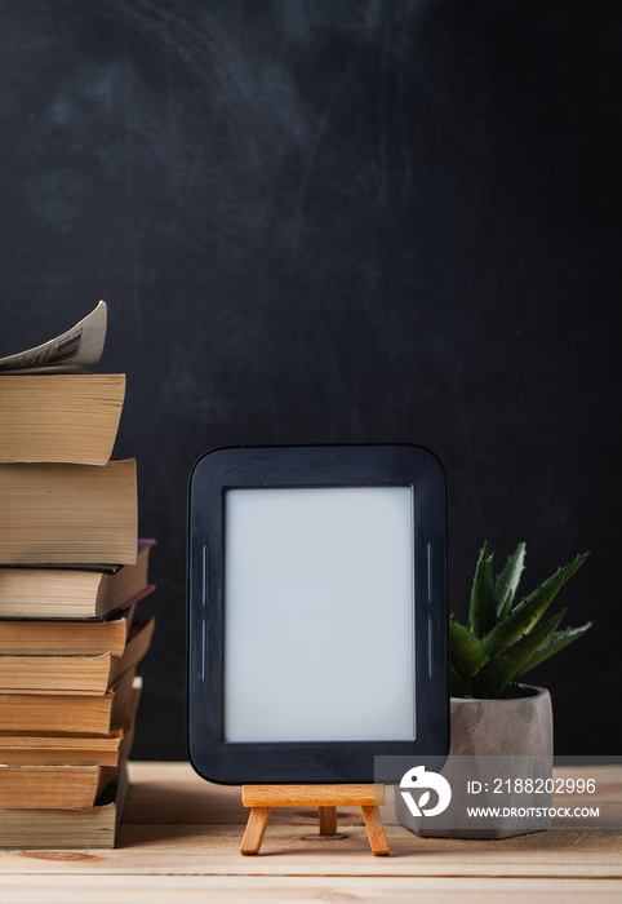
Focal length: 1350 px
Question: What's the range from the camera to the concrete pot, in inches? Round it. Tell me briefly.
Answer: The concrete pot sits about 26 inches away.

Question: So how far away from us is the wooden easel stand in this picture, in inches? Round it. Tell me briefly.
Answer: Approximately 25 inches.

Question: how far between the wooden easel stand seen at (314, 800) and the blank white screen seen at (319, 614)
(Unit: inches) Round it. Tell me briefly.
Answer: About 3 inches.

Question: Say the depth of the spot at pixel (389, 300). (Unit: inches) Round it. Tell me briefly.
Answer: 33 inches or so.

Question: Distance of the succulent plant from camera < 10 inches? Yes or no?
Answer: No

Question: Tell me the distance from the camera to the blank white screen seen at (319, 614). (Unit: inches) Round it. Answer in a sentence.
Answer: The camera is 26 inches from the blank white screen seen at (319, 614).

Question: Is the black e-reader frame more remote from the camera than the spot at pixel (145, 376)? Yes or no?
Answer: No

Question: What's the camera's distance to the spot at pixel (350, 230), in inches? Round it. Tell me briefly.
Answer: 33 inches.

